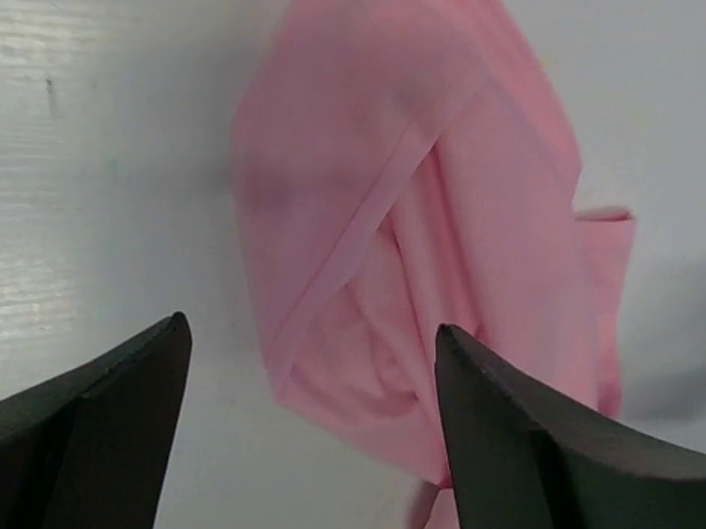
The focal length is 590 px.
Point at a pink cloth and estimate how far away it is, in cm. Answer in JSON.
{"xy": [407, 158], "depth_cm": 26.6}
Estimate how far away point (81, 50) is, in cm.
22.2
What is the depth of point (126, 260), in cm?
25.1
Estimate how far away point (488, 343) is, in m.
0.289
